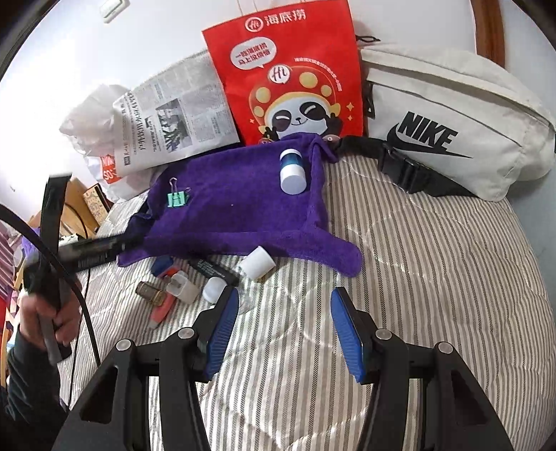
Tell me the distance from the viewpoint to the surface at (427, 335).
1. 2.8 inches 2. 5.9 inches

2

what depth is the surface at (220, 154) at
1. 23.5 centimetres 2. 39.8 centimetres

2

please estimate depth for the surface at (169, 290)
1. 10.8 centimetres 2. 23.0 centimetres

2

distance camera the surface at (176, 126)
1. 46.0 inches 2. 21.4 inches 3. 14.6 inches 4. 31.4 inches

3

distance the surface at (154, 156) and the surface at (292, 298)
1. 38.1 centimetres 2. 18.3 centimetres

1

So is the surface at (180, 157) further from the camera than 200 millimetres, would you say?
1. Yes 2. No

1

